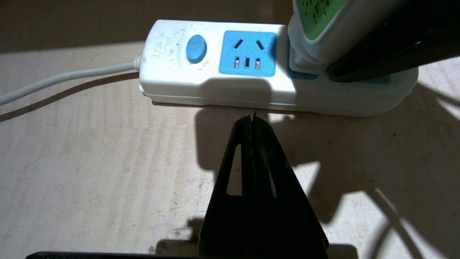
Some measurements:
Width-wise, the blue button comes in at 1.3 centimeters.
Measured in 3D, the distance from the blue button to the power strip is 2.5 centimeters.
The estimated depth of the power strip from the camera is 14.1 centimeters.
